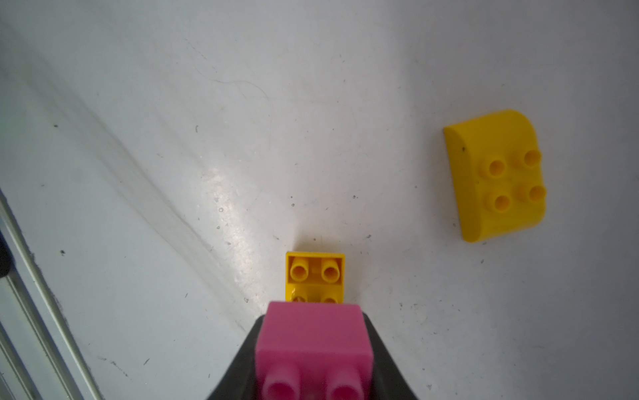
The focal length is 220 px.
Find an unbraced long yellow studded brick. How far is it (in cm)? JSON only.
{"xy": [315, 273], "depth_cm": 12.3}
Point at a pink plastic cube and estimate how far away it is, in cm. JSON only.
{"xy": [311, 329], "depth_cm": 6.9}
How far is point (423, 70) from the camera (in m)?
0.120
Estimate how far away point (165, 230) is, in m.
0.136
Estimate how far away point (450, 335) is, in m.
0.142
